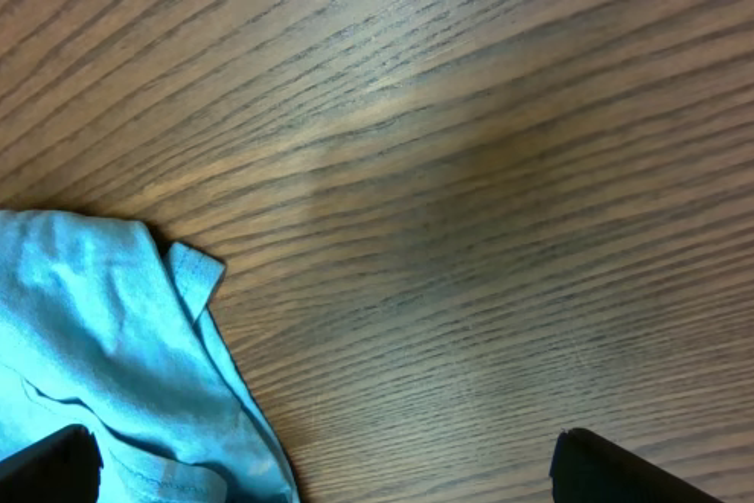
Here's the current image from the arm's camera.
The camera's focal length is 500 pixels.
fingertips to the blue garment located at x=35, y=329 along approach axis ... 8.1 cm
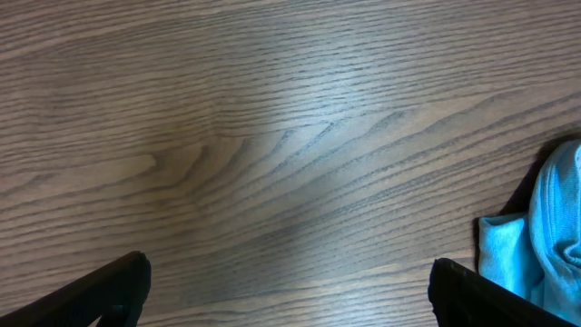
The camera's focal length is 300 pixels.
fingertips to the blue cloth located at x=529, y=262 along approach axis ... 10.3 cm
